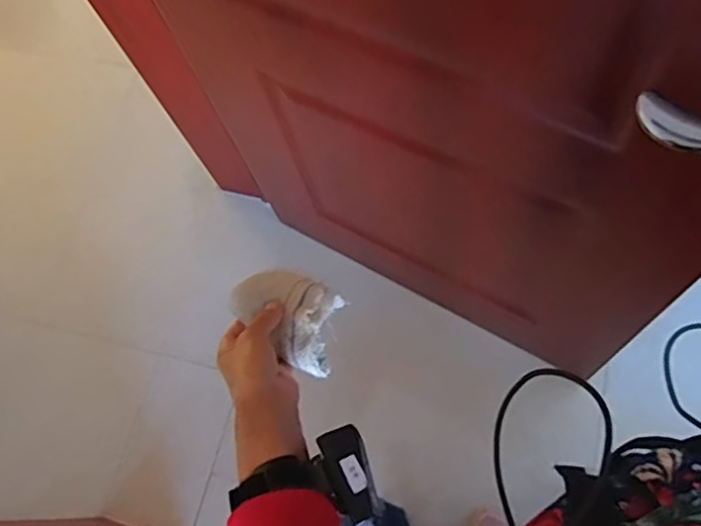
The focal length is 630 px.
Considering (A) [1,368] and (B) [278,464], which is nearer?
(B) [278,464]

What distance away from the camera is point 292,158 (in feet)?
3.809

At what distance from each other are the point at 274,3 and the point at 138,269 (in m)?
1.496

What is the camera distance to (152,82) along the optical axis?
125.8 cm

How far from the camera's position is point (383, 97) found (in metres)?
0.821

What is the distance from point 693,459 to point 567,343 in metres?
0.770

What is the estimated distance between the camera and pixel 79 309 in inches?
78.73

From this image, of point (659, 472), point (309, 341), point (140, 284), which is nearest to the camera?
point (659, 472)

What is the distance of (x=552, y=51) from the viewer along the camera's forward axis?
58.1 centimetres

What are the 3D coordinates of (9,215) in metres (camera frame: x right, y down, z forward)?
(-1.105, -0.153, 2.044)

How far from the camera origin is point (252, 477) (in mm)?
441

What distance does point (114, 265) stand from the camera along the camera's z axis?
6.797ft

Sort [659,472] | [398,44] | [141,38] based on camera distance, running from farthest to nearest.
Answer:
[141,38]
[398,44]
[659,472]

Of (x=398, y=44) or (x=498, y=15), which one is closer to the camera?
(x=498, y=15)

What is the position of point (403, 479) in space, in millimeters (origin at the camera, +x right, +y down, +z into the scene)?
(169, 698, 2028)

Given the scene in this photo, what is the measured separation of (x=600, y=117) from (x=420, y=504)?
5.527 feet

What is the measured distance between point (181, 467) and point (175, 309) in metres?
0.604

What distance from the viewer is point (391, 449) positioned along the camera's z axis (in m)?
2.038

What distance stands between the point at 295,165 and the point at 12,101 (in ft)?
4.842

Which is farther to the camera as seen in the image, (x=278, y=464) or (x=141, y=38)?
(x=141, y=38)

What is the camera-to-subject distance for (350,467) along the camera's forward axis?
0.455 metres

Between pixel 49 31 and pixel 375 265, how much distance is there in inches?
63.65

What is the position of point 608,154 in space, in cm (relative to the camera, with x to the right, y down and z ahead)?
(26.3, -11.1, 64.3)
